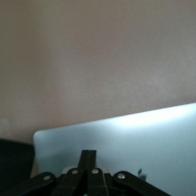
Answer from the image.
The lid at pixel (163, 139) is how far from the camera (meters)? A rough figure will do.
0.25 m from the camera.
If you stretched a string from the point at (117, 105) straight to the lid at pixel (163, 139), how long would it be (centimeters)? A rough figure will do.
Roughly 9 cm.
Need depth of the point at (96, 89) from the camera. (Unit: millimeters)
It's about 265 mm away.
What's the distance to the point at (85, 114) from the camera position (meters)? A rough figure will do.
It's about 0.26 m away.
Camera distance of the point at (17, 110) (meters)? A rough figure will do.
About 0.26 m from the camera.
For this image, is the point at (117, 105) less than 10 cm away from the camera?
No
